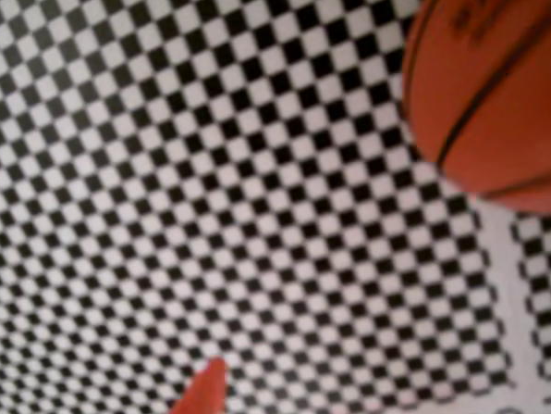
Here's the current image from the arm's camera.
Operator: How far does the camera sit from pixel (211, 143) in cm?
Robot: 10.8
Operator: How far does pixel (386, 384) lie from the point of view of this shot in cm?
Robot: 13.5
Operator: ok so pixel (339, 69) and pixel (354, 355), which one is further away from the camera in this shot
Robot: pixel (354, 355)
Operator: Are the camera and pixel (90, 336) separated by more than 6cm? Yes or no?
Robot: Yes
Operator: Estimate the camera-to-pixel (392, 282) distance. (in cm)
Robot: 12.0
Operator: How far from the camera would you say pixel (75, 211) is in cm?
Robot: 11.6
